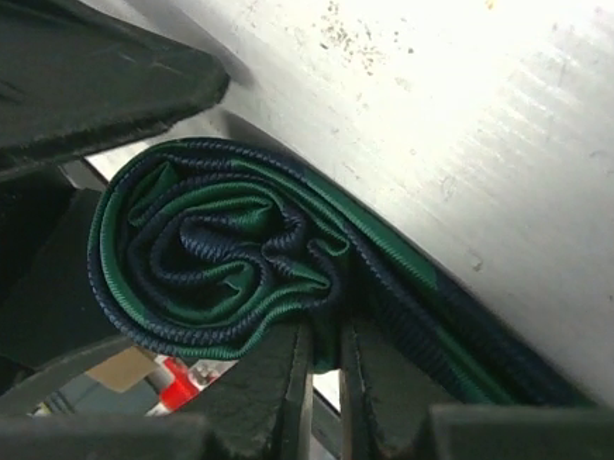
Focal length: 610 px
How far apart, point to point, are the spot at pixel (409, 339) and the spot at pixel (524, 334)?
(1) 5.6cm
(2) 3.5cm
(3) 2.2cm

3

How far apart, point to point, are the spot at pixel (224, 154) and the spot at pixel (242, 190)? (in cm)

0.9cm

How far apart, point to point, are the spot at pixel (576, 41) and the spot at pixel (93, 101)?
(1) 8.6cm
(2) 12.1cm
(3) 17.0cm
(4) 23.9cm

1

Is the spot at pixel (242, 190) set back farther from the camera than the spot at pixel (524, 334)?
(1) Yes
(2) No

1

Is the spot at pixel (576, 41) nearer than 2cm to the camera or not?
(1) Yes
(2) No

2

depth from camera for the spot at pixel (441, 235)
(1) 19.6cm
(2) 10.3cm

2

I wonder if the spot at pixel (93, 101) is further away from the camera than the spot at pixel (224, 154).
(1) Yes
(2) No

2

